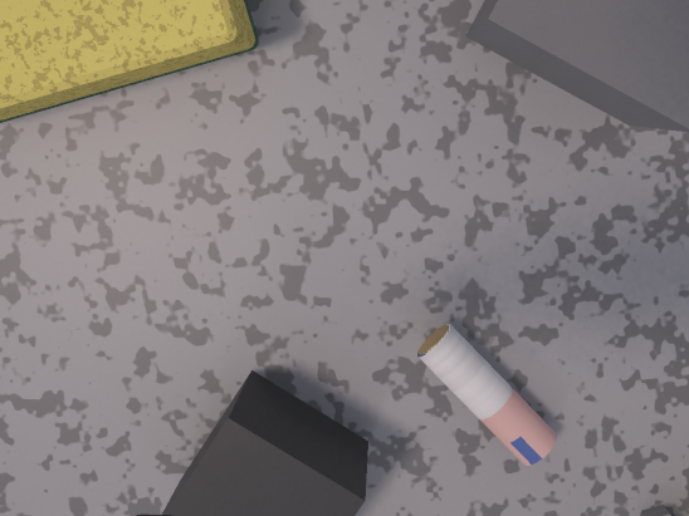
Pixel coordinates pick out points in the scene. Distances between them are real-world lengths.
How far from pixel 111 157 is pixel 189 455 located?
0.099m

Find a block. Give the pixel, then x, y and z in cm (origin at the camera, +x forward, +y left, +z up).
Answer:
[273,476], at (23.3, 2.0, -6.1)

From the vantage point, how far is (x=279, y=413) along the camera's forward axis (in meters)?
0.253

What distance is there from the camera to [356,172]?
0.844ft

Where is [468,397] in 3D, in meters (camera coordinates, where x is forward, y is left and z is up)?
(0.255, -0.038, -0.043)

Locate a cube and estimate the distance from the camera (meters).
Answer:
[633, 24], 0.191 meters

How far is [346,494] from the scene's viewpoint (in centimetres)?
23.3

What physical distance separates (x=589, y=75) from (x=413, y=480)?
0.146m

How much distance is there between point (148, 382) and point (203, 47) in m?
0.114

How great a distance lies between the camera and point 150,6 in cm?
21.2

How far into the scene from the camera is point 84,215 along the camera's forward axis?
264mm

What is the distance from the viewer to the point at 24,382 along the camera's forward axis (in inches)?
10.85

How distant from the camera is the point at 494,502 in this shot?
27.6 cm

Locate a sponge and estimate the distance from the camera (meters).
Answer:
[44, 25], 0.214 meters

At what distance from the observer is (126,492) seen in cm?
28.1

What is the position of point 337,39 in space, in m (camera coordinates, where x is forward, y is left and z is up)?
(0.250, 0.002, 0.065)

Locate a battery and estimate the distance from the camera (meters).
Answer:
(487, 394), 0.254 meters

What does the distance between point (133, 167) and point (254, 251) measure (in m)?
0.045
